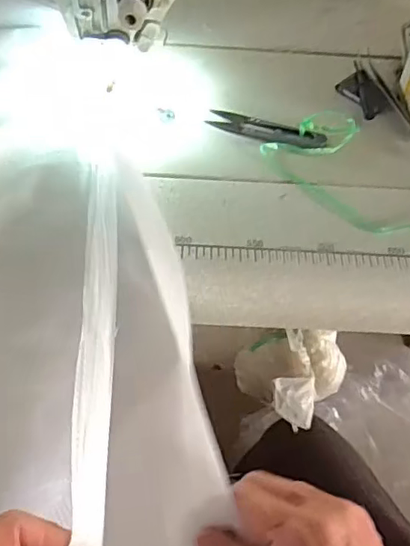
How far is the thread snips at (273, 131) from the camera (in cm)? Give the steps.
Edges: (206, 120), (322, 147)
Physical size ≈ 9.8 cm
Size in the image = √((322 − 206)² + (147 − 120)²) = 119 px
Focal length ≈ 570 px
Distance = focal length × physical size / size in the image = 570 × 9.8 / 119 = 46.9 cm
